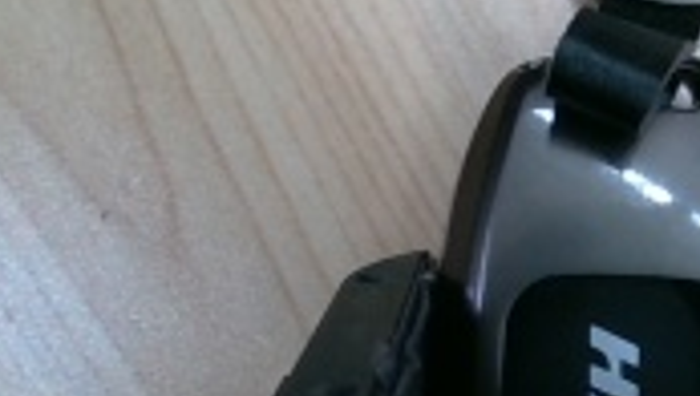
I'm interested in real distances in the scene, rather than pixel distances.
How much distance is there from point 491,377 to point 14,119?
0.242 feet

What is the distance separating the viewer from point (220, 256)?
0.380ft

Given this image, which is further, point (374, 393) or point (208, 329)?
point (208, 329)

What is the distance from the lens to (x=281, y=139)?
0.115 m

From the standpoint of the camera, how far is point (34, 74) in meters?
0.124

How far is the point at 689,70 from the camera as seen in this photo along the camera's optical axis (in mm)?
81

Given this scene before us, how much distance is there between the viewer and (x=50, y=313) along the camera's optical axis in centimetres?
12.0

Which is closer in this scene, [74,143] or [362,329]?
[362,329]

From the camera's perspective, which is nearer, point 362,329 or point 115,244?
point 362,329

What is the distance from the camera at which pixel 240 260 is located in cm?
11.5

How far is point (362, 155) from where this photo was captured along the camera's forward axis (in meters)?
0.113

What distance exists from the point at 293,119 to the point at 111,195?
25 millimetres

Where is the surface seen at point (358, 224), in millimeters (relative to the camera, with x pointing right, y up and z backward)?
(1, -3, -112)

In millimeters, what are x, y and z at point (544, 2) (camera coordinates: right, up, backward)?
(24, 25, -109)

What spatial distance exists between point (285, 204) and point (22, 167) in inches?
1.34

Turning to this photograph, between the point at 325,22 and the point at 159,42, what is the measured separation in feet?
0.070

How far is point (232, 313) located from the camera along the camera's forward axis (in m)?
0.115

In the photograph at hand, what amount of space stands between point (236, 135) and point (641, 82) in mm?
57

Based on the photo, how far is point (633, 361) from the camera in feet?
0.258

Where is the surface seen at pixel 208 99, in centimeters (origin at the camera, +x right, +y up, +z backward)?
(-1.7, 1.2, -11.8)

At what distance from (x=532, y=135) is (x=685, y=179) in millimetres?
15
